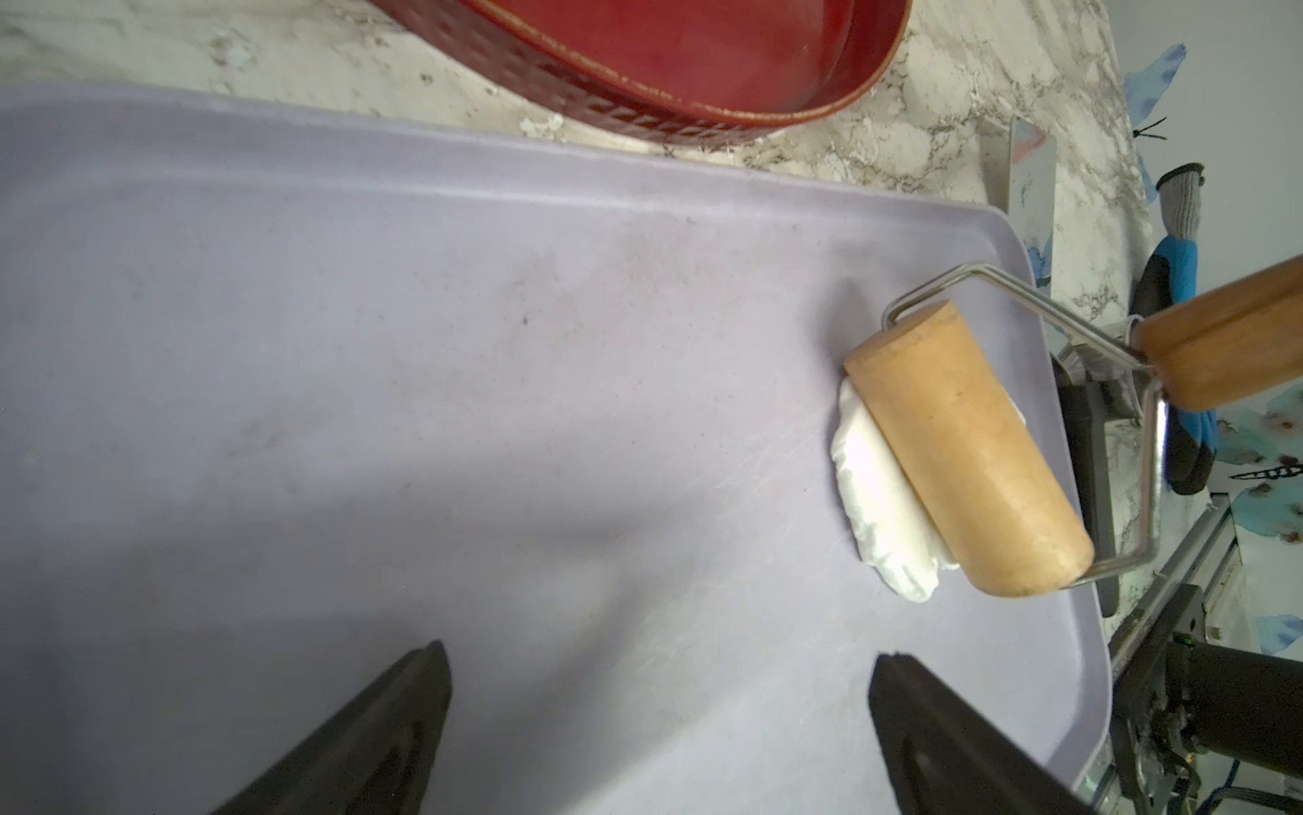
> What length does the tan wooden roller @ x=920, y=371 have (m)? Tell me briefly.
The longest measurement of the tan wooden roller @ x=920, y=371 is around 0.097 metres.
